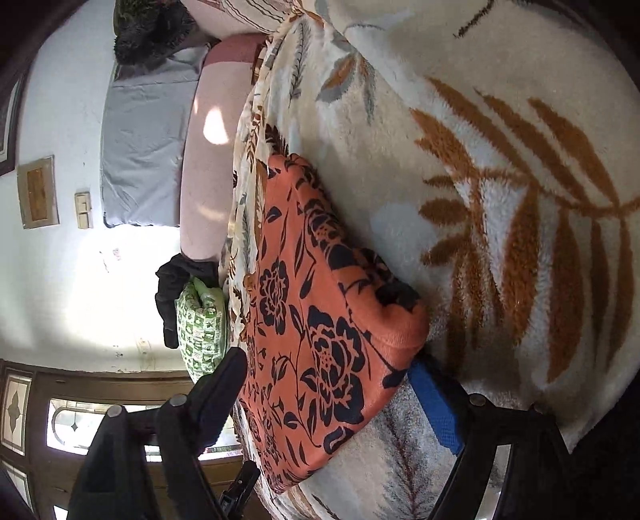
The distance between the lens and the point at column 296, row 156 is 21.6 cm.
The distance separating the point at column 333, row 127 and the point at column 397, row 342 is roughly 17.1 cm.
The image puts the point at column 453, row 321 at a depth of 9.3 cm.
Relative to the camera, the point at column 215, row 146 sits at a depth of 53.2 cm.
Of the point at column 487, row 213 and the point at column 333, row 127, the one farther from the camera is the point at column 333, row 127.
